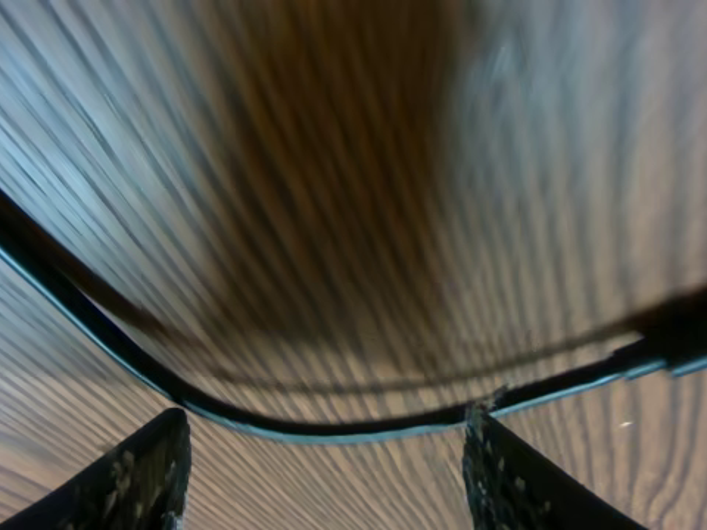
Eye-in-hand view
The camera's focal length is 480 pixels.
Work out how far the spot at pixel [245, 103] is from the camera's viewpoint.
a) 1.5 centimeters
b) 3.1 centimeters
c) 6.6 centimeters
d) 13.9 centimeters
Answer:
c)
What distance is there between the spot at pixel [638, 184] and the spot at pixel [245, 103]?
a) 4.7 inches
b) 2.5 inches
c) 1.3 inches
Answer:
b)
